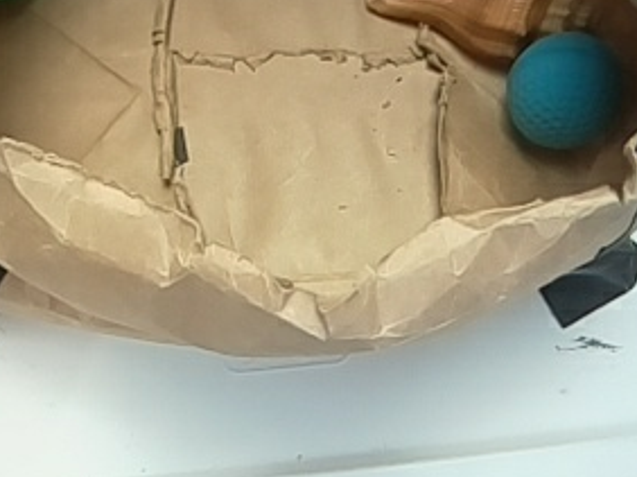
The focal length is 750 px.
**Question:** Can you see the bag? True or false?
**Answer:** true

**Question:** How long would a straight line from the white board near column 217, row 439 to the surface at column 611, row 457 be?
**Answer:** 147 mm

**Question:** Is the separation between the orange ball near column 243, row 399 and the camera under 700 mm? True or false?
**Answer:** can't see any orange ball

